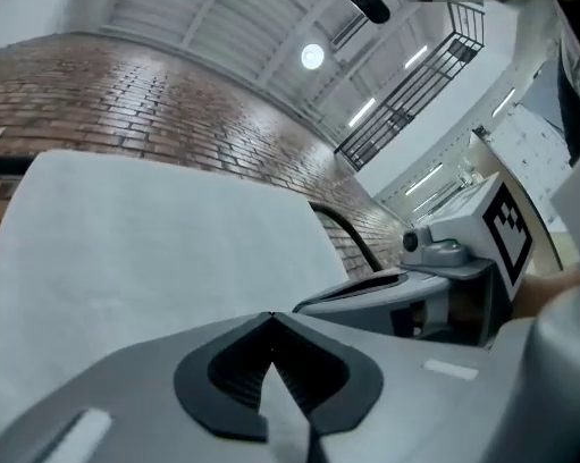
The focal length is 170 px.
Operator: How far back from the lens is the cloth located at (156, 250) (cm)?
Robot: 11.5 cm.
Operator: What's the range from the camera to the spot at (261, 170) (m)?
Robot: 0.790 m.
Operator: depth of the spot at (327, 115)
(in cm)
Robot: 407.6 cm.
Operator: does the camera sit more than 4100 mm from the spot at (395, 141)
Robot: No.
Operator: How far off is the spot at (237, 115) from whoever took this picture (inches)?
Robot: 44.9 in.
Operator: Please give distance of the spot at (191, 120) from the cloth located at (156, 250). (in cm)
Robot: 85.4 cm.
